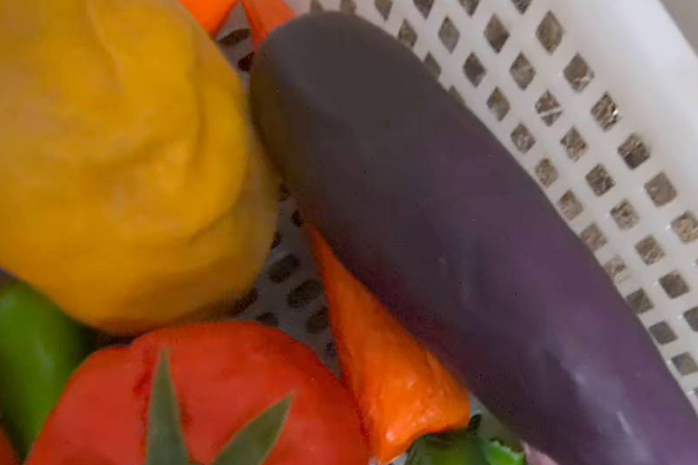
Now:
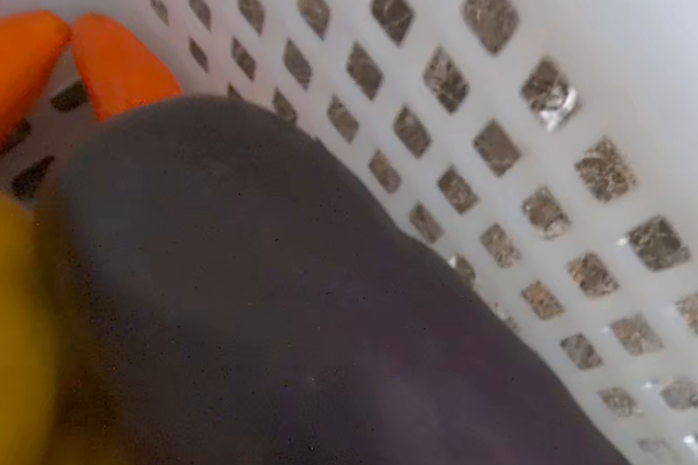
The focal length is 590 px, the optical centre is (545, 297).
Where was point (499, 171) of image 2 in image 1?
[497, 49]
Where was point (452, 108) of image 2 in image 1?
[471, 12]
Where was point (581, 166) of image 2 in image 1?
[539, 32]
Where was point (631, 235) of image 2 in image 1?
[565, 70]
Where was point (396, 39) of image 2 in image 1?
out of view
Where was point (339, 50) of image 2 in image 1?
out of view
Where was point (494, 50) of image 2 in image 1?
out of view
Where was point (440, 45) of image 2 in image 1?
out of view
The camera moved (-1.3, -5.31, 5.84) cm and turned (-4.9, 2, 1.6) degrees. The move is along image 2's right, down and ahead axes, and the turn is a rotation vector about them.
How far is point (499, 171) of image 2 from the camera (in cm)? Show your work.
In image 1: (497, 49)
Lens distortion: small, but non-square pixels can throw off triangulation
Depth by eye ≈ 8.1 cm
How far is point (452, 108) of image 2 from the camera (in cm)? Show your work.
In image 1: (471, 12)
Lens distortion: small, but non-square pixels can throw off triangulation
Depth by eye ≈ 7.9 cm
